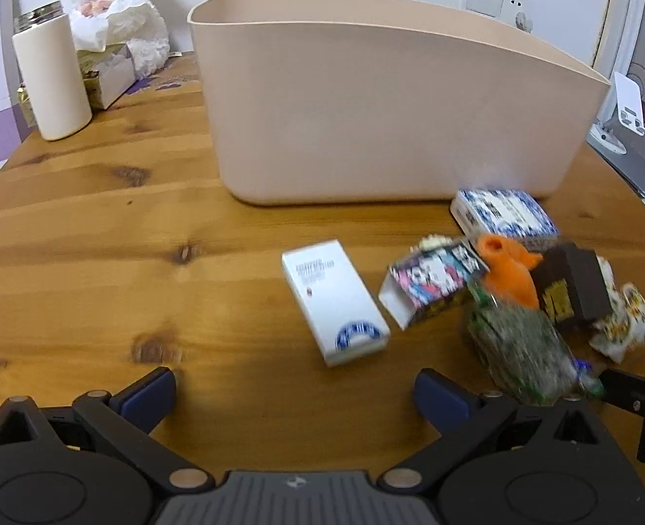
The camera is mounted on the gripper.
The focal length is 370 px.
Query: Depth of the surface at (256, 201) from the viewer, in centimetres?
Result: 22.5cm
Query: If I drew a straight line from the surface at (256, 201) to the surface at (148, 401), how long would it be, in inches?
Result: 5.7in
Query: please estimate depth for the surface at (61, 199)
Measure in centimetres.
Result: 23.7cm
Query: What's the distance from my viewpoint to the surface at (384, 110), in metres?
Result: 0.179m
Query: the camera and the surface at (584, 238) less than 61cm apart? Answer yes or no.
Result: yes
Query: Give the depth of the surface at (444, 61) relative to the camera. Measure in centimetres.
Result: 15.8cm
